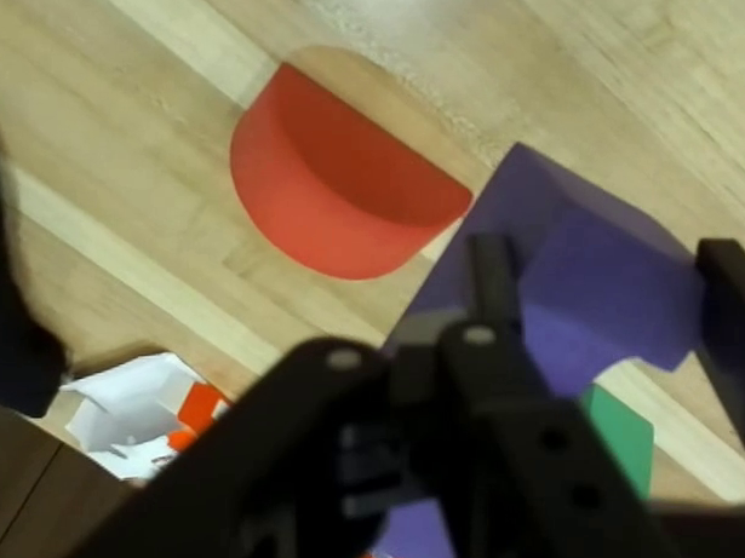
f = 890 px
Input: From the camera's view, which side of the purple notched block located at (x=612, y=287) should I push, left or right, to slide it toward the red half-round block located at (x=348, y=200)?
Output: right
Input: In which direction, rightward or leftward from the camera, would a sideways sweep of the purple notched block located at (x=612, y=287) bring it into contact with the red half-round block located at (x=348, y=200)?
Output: leftward
